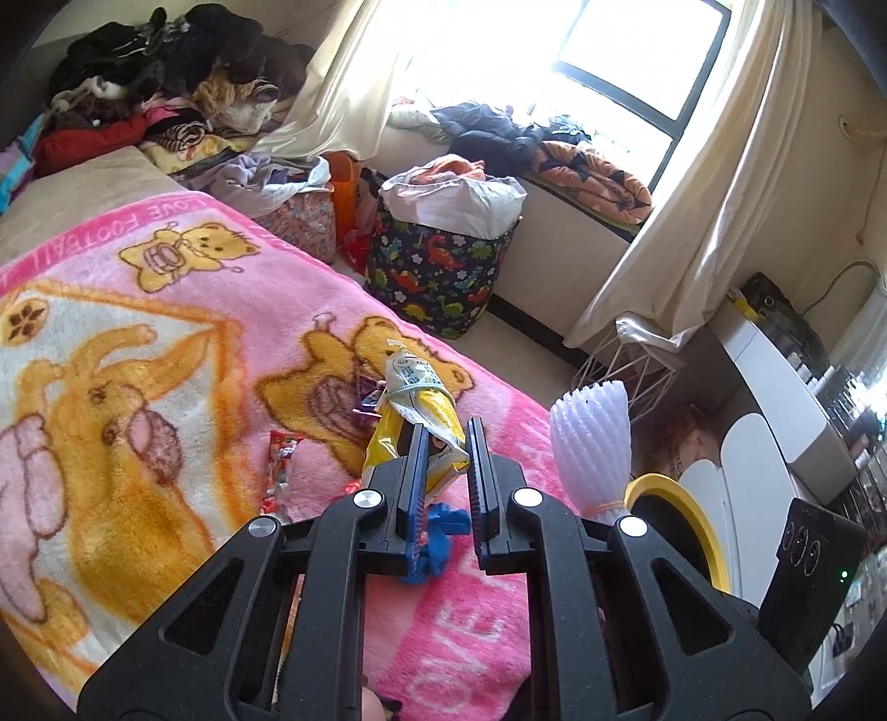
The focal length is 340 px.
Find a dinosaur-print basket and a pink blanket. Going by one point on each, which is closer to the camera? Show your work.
Dinosaur-print basket: at (436, 276), depth ≈ 116.3 cm
Pink blanket: at (161, 334), depth ≈ 26.6 cm
Depths: 26.6 < 116.3
Closer to the camera: pink blanket
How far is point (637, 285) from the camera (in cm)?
114.9
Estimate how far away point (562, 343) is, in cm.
152.8
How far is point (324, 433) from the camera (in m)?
0.280
